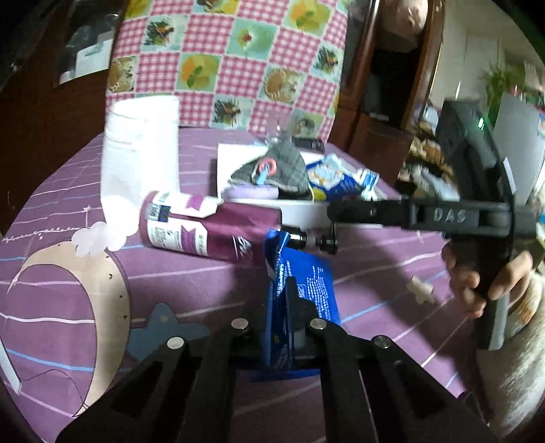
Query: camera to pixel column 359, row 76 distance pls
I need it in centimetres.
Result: Approximately 56.3 cm.
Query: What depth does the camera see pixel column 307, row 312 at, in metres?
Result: Approximately 0.090 m.
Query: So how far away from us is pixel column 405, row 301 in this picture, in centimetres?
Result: Pixel column 405, row 301 sits about 20.0 cm away.
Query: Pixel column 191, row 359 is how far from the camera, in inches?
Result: 2.5 in, roughly.
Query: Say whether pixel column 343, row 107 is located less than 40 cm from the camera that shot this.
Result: No.
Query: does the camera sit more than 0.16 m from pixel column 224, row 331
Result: No.
